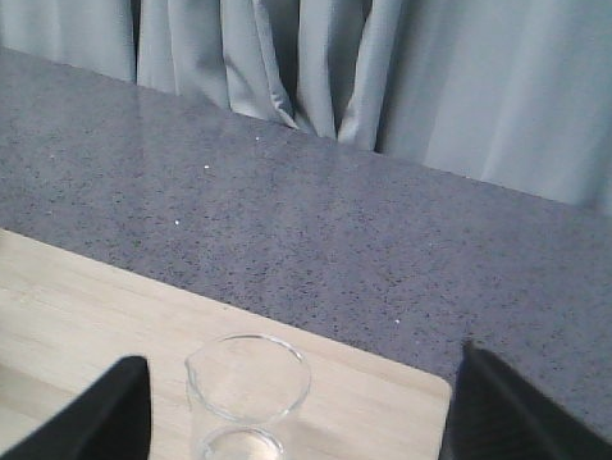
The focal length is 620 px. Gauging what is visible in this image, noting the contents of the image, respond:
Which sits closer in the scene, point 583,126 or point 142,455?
point 142,455

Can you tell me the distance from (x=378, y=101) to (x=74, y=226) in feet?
1.05

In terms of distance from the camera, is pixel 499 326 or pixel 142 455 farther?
pixel 499 326

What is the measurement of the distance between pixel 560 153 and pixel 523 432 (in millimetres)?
557

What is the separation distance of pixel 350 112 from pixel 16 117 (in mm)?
324

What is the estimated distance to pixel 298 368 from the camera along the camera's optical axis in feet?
0.86

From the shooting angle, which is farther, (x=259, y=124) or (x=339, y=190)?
(x=259, y=124)

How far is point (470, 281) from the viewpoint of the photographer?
0.47 m

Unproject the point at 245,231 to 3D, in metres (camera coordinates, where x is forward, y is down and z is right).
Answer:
(0.488, 0.001, -0.047)

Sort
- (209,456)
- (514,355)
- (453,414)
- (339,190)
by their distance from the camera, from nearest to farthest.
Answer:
(453,414) < (209,456) < (514,355) < (339,190)

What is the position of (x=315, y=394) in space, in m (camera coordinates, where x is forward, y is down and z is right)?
(0.330, 0.086, 0.005)

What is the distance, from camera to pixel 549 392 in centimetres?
37.9

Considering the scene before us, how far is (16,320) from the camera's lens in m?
0.35

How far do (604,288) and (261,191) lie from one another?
0.29 meters

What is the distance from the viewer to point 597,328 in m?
0.44

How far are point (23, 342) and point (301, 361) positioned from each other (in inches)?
6.44

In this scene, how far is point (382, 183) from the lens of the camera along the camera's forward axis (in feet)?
1.94

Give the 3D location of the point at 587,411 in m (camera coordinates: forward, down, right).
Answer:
(0.369, 0.106, 0.165)

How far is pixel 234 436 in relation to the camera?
26.1cm

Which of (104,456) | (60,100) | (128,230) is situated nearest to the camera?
(104,456)

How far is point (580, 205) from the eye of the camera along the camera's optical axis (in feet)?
2.01

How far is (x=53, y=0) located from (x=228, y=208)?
1.279 feet

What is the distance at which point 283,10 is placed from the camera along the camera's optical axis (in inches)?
23.97
